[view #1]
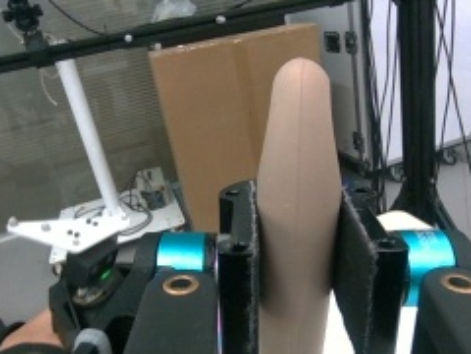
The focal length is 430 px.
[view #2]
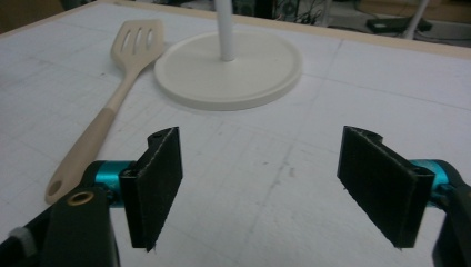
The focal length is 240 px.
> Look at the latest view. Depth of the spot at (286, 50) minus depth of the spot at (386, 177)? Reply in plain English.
My estimate is 0.28 m.
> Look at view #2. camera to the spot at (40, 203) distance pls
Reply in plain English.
Its depth is about 0.20 m.
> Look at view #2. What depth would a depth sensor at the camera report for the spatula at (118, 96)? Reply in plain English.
0.30 m.
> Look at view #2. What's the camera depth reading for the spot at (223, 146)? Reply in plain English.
The camera is 0.24 m from the spot at (223, 146).
